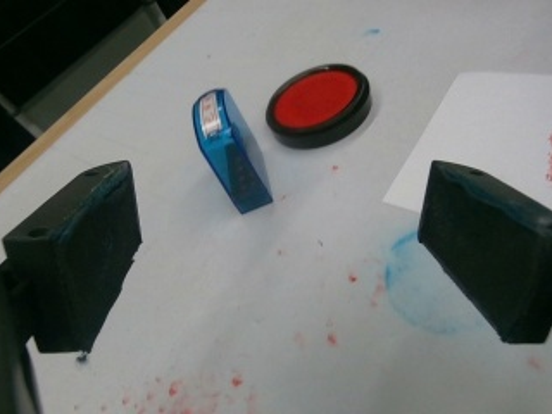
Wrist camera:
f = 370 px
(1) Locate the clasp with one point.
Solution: not in frame
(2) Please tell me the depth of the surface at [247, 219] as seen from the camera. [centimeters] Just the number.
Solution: 21.8
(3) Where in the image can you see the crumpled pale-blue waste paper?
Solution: no crumpled pale-blue waste paper in view
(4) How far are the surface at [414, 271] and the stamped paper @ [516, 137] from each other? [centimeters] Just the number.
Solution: 8.8
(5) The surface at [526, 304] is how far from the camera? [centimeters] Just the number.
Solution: 7.5
